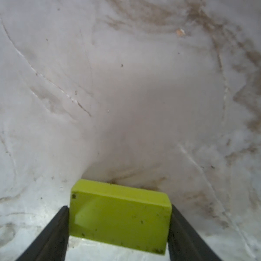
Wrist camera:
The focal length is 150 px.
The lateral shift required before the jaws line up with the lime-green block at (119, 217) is 0.2 cm right.
